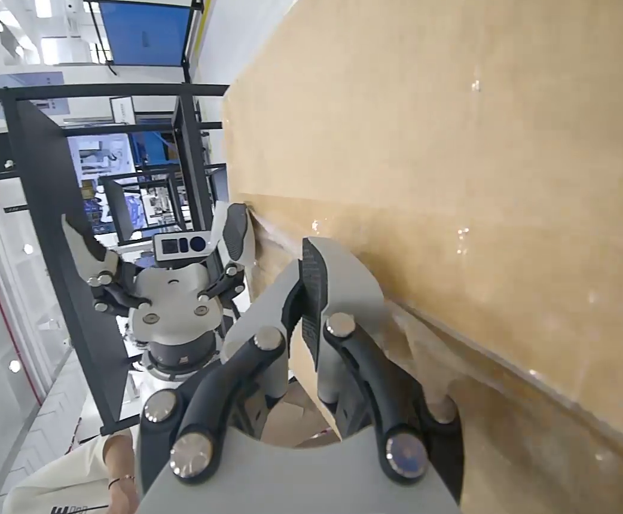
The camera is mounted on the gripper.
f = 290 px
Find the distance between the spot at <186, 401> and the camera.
75 mm or so.
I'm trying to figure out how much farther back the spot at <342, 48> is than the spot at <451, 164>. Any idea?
The spot at <342, 48> is farther by 27 mm.
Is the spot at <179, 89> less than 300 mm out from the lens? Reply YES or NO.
NO.
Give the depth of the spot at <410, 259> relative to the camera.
About 103 mm.
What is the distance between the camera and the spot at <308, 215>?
The depth is 161 mm.
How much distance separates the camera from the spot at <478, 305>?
Depth: 83 mm.
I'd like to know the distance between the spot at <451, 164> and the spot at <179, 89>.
Just about 702 mm.
